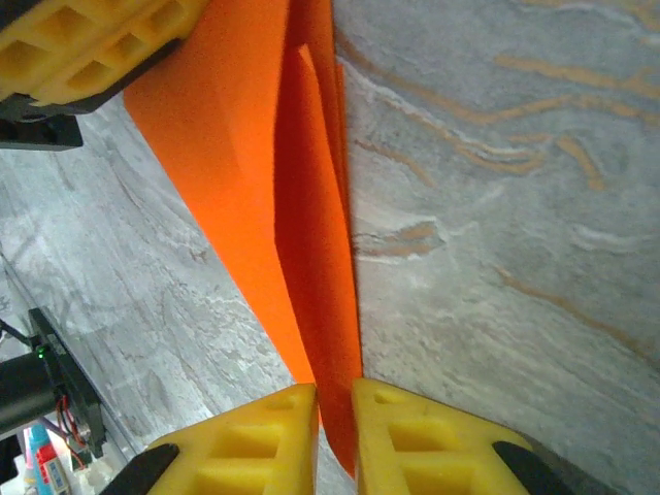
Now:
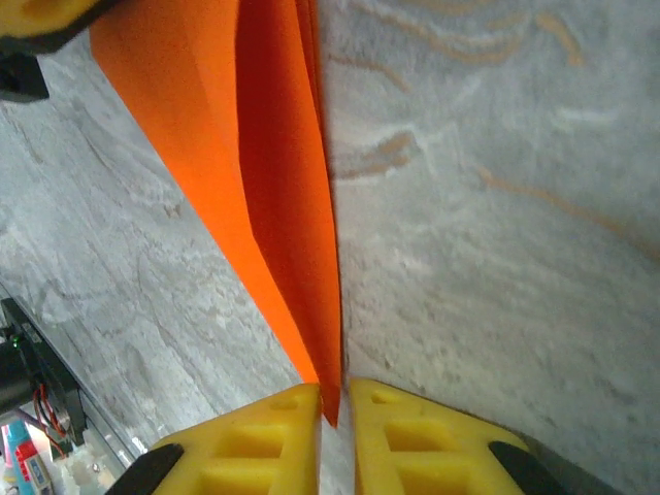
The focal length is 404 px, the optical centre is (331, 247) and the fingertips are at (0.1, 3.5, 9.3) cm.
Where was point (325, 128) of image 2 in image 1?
[350, 205]
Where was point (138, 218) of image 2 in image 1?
[164, 256]
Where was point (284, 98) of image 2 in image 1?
[310, 170]
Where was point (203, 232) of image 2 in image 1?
[227, 279]
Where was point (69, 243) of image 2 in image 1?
[96, 268]
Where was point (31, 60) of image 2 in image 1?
[70, 118]
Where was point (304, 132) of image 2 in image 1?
[329, 203]
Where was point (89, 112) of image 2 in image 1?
[120, 153]
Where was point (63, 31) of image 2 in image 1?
[101, 94]
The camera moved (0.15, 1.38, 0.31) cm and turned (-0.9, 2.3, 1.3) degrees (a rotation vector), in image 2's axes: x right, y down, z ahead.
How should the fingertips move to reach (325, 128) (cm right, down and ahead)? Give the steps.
In image 1: (350, 205)
Lens distortion: small
Without the rotation = (350, 205) rotated by (0.9, -2.3, -1.3) degrees = (333, 198)
Shift in y = 198 - 128 = 70 px
Pixels from centre = 198 - 247 = -49 px
Depth = (focal length * move down - pixels from centre * move ahead) / shift = (404 * 1.38 - (-49) * 0.31) / 70 = (557.52 - (-15.19)) / 70 = 572.71 / 70 = 8.2 cm
Right of the camera = (x - centre x) * depth / focal length = (325 - 331) * 8.2 / 404 = -0.1 cm
Down from the camera = (y - centre y) * depth / focal length = (128 - 247) * 8.2 / 404 = -2.4 cm
Offset = (right, down, depth) - fingertips = (-0.1, -2.4, 8.2) - (0.1, 3.5, 9.3) = (-0.2, -5.9, -1.1) cm
Is that point where the fingertips would close? no
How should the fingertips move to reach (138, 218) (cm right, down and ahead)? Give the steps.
In image 1: (164, 256)
Lens distortion: small
Without the rotation = (164, 256) rotated by (0.9, -2.3, -1.3) degrees = (145, 254)
Shift in y = 254 - 218 = 36 px
Pixels from centre = 254 - 247 = 7 px
Depth = (focal length * move down - pixels from centre * move ahead) / shift = (404 * 1.38 - 7 * 0.31) / 36 = (557.52 - 2.17) / 36 = 555.35 / 36 = 15.4 cm
Right of the camera = (x - centre x) * depth / focal length = (138 - 331) * 15.4 / 404 = -7.4 cm
Down from the camera = (y - centre y) * depth / focal length = (218 - 247) * 15.4 / 404 = -1.1 cm
Offset = (right, down, depth) - fingertips = (-7.4, -1.1, 15.4) - (0.1, 3.5, 9.3) = (-7.5, -4.6, 6.1) cm
Is that point where the fingertips would close? no
